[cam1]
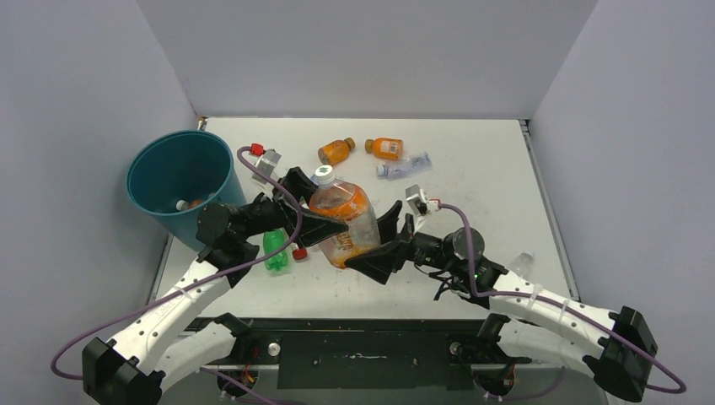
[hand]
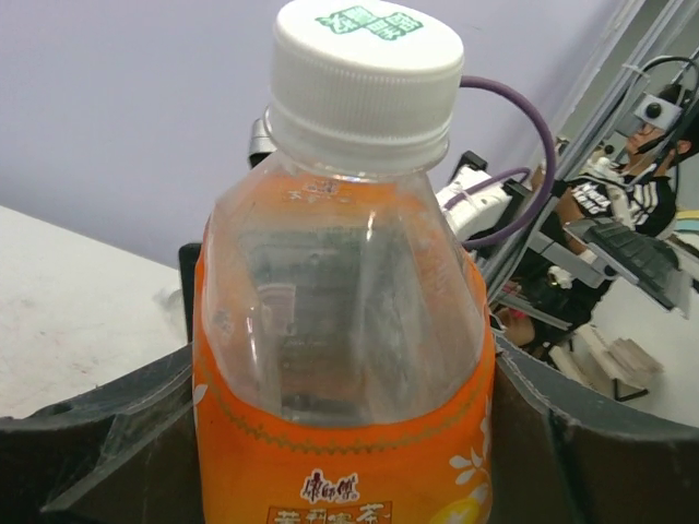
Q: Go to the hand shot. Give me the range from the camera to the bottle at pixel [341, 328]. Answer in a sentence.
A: The bottle at pixel [341, 328] appears at a camera distance of 8.4 cm.
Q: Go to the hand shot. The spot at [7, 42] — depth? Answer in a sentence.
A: The spot at [7, 42] is at a depth of 68.0 cm.
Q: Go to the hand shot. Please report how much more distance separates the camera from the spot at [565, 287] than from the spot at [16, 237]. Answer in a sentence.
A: The distance from the camera to the spot at [565, 287] exceeds that to the spot at [16, 237] by 78.0 cm.
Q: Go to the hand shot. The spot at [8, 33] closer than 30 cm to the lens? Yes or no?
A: no
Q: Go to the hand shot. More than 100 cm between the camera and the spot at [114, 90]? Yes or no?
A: no
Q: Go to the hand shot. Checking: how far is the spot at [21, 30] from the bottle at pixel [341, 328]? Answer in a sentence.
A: The straight-line distance between the spot at [21, 30] and the bottle at pixel [341, 328] is 81.1 cm.
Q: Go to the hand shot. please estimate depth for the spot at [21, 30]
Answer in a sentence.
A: The z-distance from the camera to the spot at [21, 30] is 67.3 cm.
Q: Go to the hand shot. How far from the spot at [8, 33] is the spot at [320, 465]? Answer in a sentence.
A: Taking depth into account, the spot at [320, 465] and the spot at [8, 33] are 83.2 cm apart.
